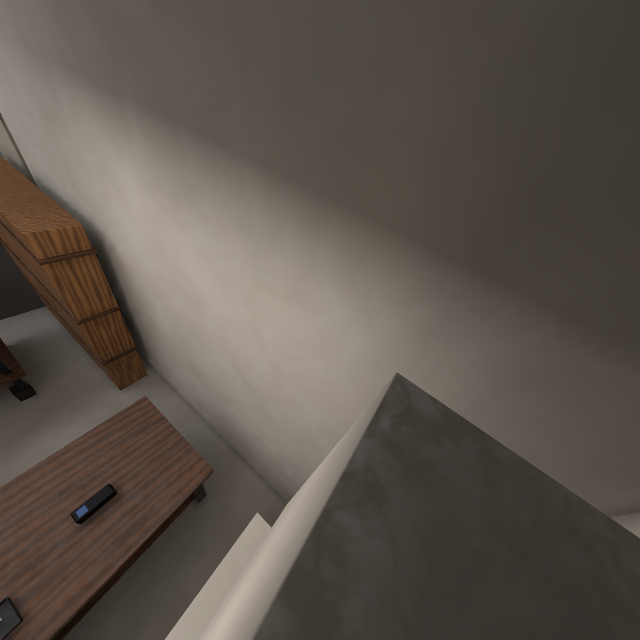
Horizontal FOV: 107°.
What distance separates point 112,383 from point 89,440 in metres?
1.304

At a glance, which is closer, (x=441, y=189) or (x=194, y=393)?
(x=441, y=189)

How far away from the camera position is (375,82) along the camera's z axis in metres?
0.460

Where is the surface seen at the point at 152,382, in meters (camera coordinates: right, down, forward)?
(-1.926, 0.719, 2.706)

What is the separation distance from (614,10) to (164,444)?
2336mm

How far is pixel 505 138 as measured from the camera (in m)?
0.398

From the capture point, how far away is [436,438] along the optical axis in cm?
25.5

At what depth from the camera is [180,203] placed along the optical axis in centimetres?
100.5

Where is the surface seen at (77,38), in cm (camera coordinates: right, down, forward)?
(-91.8, -106.5, 89.1)

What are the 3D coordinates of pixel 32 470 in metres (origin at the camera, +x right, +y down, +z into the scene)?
(-1.689, 0.884, 1.383)

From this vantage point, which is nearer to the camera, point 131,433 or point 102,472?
point 102,472

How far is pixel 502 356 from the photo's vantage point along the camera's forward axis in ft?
1.838

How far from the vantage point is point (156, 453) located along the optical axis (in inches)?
62.42

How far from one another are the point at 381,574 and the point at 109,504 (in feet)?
6.400

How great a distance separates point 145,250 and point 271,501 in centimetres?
234.1

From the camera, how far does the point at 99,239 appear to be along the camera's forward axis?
71.33 inches

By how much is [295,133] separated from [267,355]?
2.950 feet

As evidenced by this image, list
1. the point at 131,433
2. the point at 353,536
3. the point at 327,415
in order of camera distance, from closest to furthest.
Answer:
the point at 353,536
the point at 327,415
the point at 131,433

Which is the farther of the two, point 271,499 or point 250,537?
point 271,499

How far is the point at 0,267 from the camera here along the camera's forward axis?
2.552 metres

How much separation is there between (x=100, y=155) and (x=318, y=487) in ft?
5.851

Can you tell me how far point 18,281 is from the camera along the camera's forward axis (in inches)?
107.20

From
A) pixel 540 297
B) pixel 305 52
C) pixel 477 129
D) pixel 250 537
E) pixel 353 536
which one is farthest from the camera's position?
pixel 250 537
